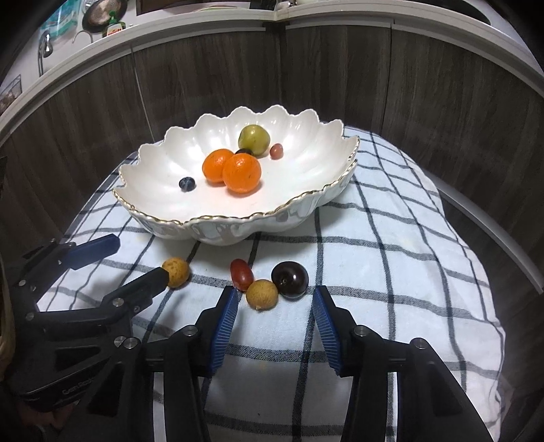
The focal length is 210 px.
Q1. If this photo were printed on thin paper and viewed from the back against a light, which side would the blueberry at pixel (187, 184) be on, right or left?
A1. right

Q2. If some code reports x(the dark cherry at pixel (289, 276)) < x(the blueberry) for this photo, which way across the image, left or right, does its x-axis run?
A2. left

Q3. Pushing a blind up over this picture from the bottom, which disappears first: the blueberry or the red oval fruit at pixel (242, 278)?
A3. the red oval fruit

Q4. Suppose a camera move to centre the cloth at pixel (386, 252) is too large. Which side of centre will the cloth at pixel (386, 252) end up on, right or left?
A4. left

Q5. If this photo were printed on thin paper and viewed from the front, which side would the cloth at pixel (386, 252) be on, right or left?
A5. right

